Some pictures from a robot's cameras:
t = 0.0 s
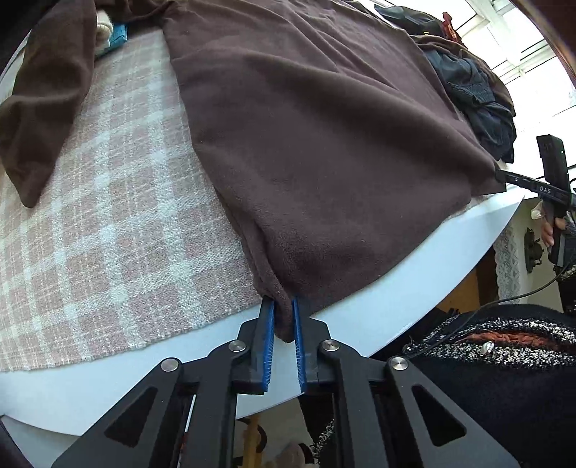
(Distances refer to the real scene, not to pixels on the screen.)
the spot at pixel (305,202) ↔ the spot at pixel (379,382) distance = 111 mm
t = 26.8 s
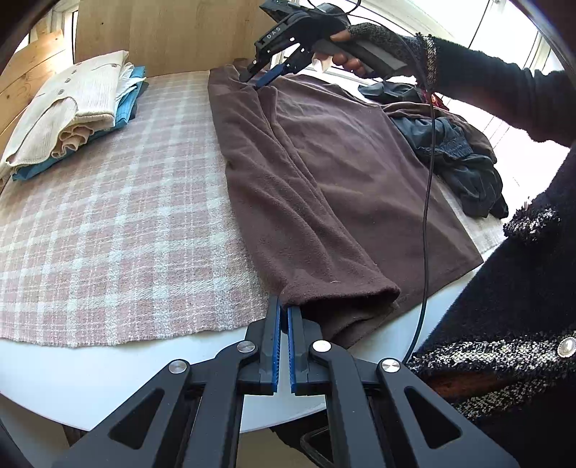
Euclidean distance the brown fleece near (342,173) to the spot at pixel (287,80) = 303 mm
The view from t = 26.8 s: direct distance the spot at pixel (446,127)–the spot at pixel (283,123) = 363 mm
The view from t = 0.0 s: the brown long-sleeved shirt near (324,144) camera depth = 153 mm
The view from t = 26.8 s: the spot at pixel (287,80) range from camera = 385 mm
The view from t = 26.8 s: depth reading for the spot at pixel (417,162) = 322 mm
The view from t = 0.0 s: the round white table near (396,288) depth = 165 mm
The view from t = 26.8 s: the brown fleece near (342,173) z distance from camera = 255 mm
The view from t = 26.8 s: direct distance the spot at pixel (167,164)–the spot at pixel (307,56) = 284 mm
